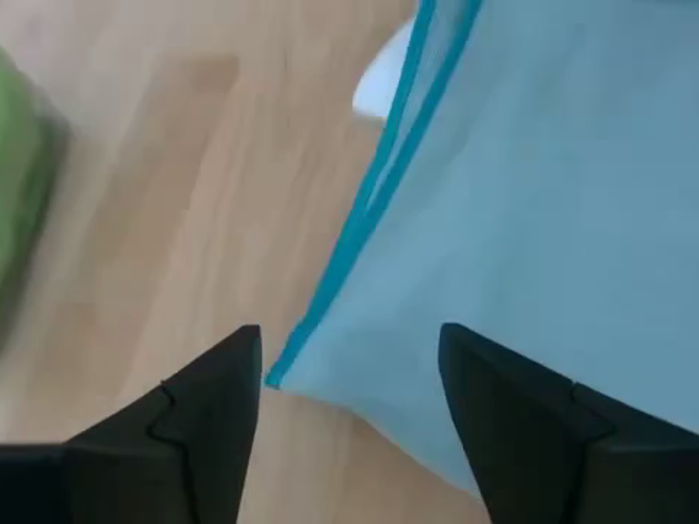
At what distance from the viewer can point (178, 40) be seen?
0.24 metres

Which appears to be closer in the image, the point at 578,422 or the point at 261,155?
the point at 578,422

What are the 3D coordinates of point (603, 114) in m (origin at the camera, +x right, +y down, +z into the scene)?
(0.096, -0.056, 0.186)

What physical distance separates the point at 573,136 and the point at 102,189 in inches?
8.09

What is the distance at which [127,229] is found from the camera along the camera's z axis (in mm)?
206

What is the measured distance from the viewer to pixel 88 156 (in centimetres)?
22.6

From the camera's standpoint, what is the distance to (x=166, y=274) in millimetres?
195

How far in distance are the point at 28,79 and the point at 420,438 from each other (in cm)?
28.2

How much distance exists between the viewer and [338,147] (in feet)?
0.66

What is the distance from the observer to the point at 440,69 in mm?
203

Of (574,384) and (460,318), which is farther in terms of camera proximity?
(460,318)

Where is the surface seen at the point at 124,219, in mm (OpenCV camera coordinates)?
(-104, -20, 208)

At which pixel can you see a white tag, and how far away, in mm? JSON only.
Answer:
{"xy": [380, 79], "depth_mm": 210}

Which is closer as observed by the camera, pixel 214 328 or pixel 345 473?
pixel 345 473

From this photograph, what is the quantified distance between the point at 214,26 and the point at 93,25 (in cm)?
8.1

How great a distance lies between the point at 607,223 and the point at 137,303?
18.3 centimetres

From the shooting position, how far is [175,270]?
7.66 inches

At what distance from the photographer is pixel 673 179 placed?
0.17 metres
